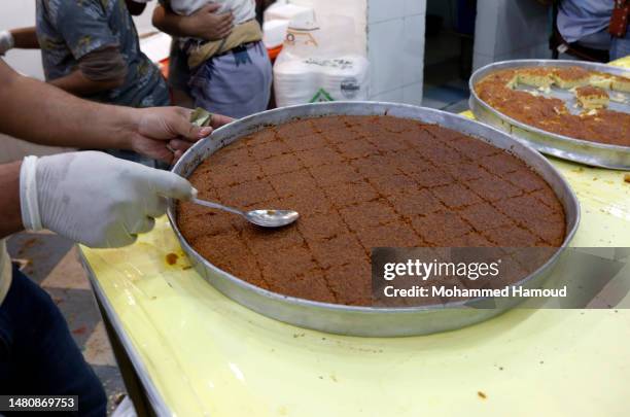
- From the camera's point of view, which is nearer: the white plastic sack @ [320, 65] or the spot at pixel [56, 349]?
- The spot at pixel [56, 349] sits closer.
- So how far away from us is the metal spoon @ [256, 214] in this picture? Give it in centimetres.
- Maybe 109.3 cm.
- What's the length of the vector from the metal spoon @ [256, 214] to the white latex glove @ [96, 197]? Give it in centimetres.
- I'd say 23.2 cm.
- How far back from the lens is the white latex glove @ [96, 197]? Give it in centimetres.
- Looks like 100.5 cm.
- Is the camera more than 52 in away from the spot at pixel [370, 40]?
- yes
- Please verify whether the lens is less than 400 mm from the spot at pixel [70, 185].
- no
